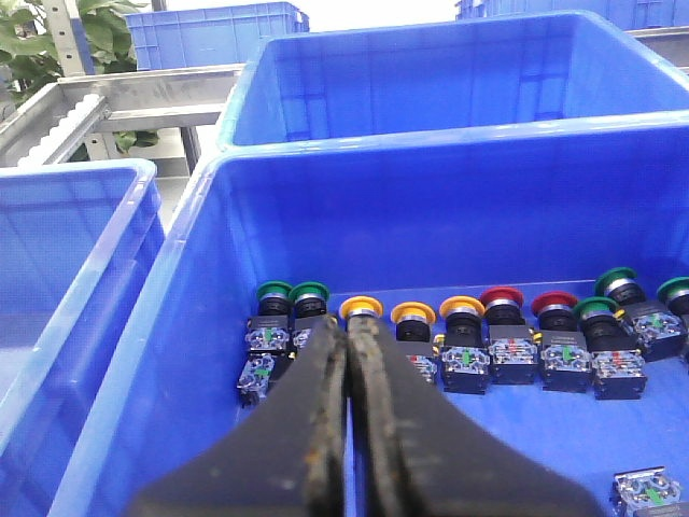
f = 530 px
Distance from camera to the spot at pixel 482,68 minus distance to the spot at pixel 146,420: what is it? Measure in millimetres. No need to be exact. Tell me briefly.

439 millimeters.

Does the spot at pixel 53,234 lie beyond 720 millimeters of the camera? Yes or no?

no

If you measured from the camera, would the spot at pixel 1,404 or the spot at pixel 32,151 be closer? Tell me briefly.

Pretty sure it's the spot at pixel 1,404.

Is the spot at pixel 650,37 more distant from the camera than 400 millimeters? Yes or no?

yes

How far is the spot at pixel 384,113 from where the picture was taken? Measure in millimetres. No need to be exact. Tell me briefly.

The depth is 747 millimeters.

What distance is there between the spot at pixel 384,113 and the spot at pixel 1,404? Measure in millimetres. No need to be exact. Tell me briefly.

596 millimeters or so.

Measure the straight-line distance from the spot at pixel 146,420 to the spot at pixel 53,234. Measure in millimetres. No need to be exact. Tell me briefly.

Around 275 millimeters, point to point.

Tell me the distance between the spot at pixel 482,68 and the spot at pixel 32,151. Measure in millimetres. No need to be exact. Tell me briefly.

Roughly 694 millimeters in a straight line.

